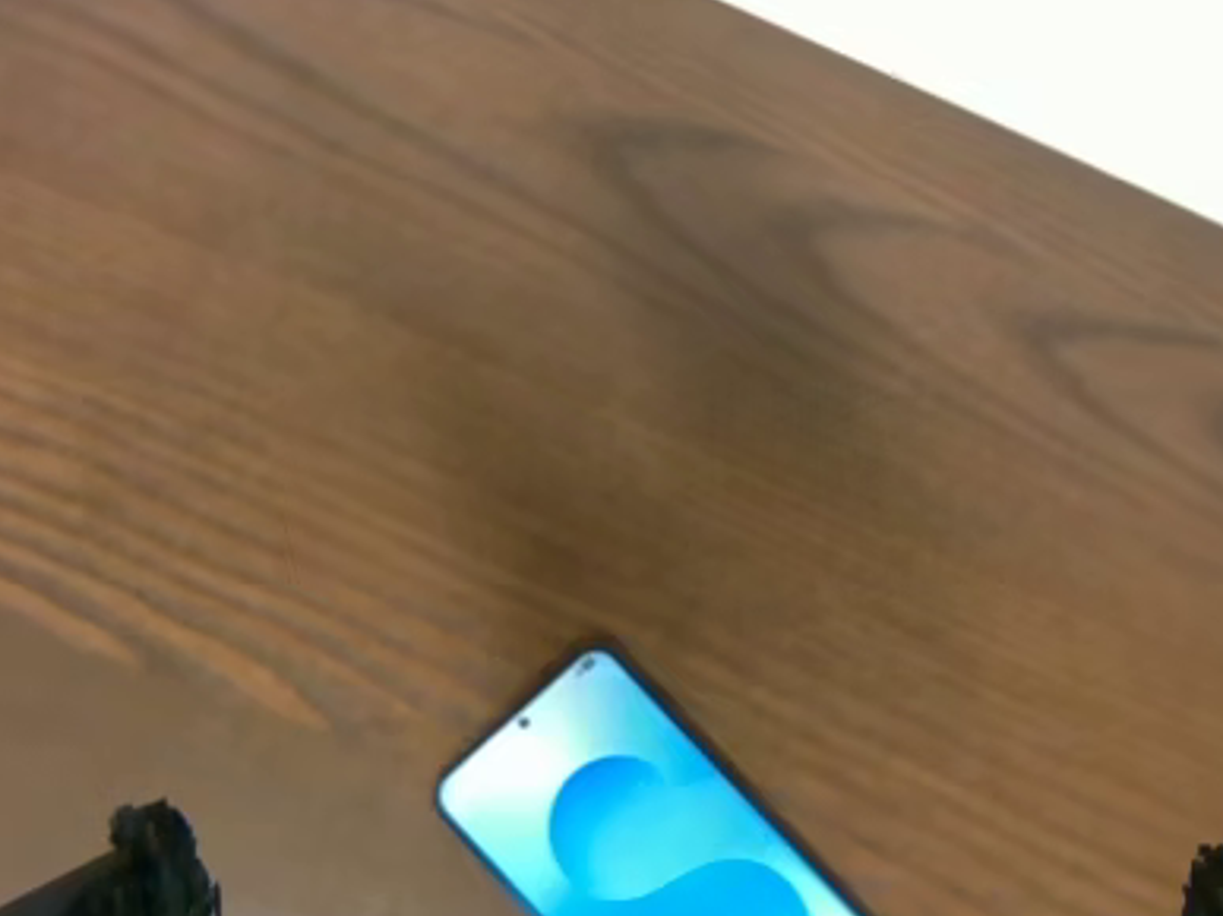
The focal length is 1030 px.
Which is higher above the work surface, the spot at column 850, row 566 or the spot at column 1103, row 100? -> the spot at column 1103, row 100
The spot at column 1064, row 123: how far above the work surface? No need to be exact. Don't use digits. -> two centimetres
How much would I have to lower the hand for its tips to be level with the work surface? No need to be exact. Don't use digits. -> twenty-four centimetres
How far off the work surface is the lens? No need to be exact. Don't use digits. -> thirty-four centimetres
